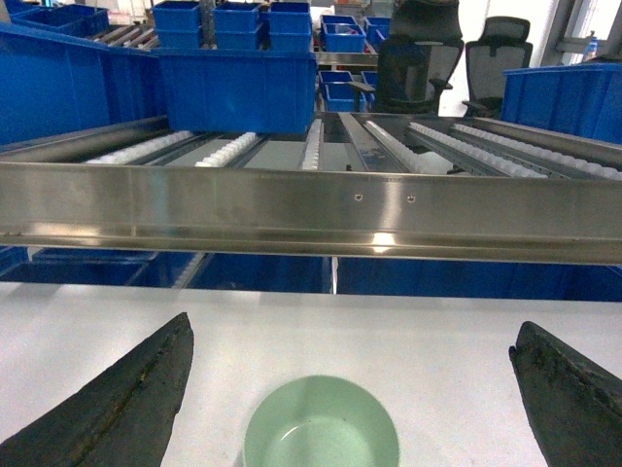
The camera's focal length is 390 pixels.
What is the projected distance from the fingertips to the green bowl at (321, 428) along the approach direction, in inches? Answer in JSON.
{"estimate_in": 5.6}
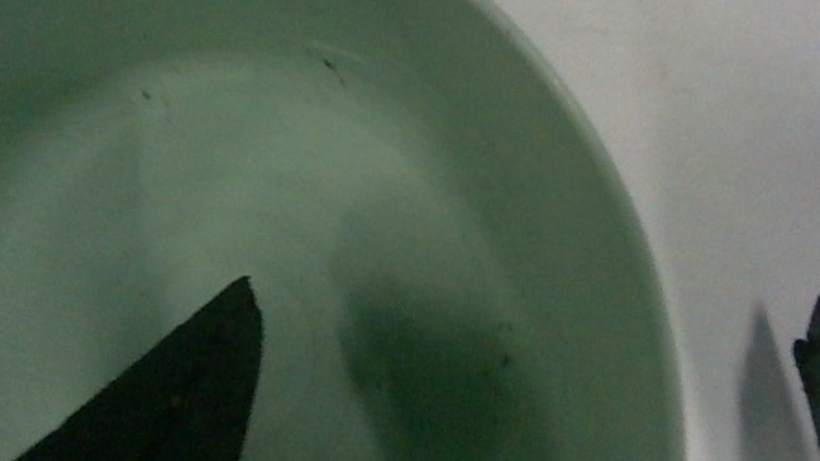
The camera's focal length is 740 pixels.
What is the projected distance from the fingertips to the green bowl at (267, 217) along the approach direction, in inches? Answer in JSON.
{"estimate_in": 0.8}
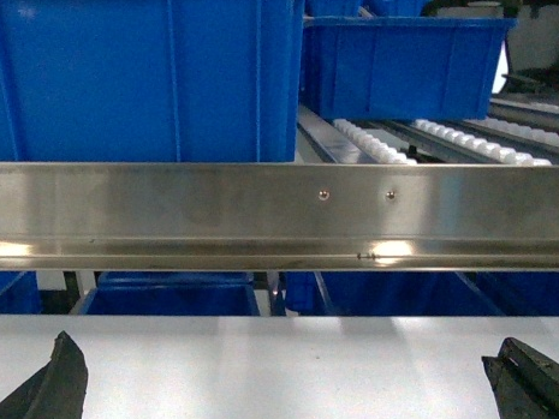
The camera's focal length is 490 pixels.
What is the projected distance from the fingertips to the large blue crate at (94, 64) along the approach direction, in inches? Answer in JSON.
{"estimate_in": 12.8}
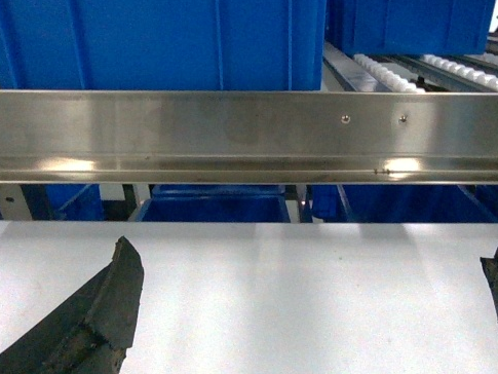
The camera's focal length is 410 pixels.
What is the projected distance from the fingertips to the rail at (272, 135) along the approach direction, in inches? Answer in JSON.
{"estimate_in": 11.8}
